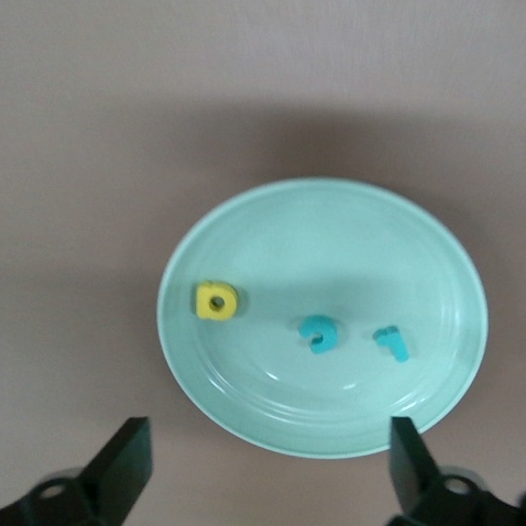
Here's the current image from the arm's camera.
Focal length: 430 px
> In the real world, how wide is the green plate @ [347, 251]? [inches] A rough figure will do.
8 in
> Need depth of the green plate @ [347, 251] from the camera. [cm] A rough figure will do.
26 cm
